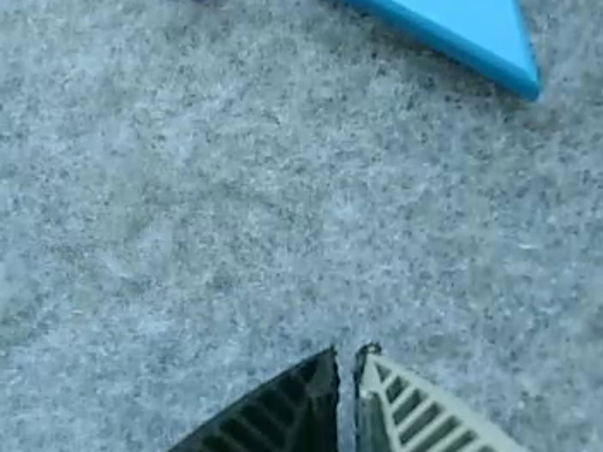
**camera to the spot at (566, 103) distance pls
(Unit: inches) Just the number.**
4.9

**camera to the spot at (507, 427) distance pls
(Unit: inches) Just the number.**
4.8

**camera to the spot at (267, 222) distance pls
(Unit: inches) Just the number.**
5.2

**camera to the spot at (21, 177) distance pls
(Unit: inches) Just the number.**
5.7

